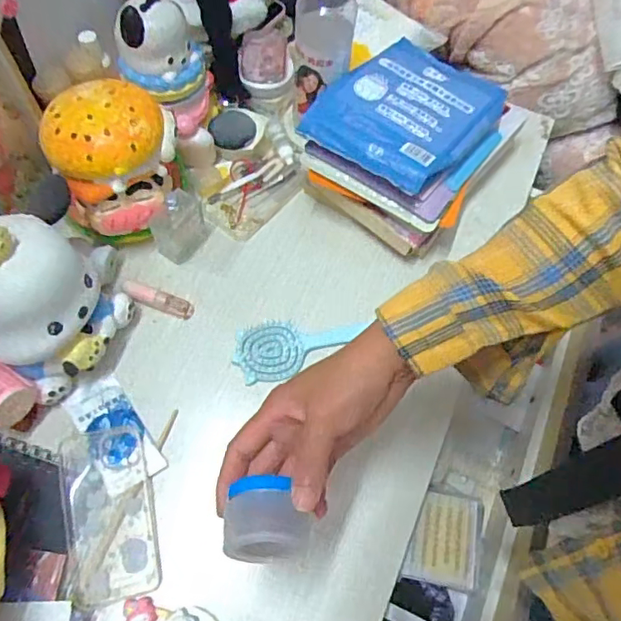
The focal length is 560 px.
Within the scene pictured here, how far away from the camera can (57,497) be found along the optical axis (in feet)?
1.69

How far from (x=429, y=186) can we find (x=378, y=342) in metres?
0.28

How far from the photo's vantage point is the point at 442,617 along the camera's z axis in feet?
2.00

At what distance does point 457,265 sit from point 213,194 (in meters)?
0.38

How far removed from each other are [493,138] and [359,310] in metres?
0.26

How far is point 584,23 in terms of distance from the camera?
29.31 inches

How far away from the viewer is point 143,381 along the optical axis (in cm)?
57.6

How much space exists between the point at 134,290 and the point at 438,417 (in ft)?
1.18

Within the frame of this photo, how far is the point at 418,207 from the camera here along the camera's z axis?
58.7 cm

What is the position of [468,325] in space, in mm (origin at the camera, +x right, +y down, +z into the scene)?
(102, 9, 360)

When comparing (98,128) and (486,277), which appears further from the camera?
(98,128)

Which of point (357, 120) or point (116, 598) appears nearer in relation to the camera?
point (116, 598)

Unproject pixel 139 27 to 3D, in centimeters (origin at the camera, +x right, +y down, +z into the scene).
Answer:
(-18.4, -30.4, 59.6)

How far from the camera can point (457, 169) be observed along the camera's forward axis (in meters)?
0.60

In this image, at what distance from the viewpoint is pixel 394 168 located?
574 millimetres

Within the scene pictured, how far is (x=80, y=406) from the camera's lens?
559mm

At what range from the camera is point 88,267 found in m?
0.53

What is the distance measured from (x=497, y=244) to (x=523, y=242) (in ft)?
0.05

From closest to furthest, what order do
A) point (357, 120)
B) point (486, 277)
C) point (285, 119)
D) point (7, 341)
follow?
point (486, 277), point (7, 341), point (357, 120), point (285, 119)

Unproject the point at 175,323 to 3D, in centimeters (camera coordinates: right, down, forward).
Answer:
(-14.7, 1.4, 60.5)

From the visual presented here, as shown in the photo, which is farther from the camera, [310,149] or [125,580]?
[310,149]

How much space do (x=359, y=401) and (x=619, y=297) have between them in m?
0.17

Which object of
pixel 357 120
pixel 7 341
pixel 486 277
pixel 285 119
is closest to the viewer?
pixel 486 277
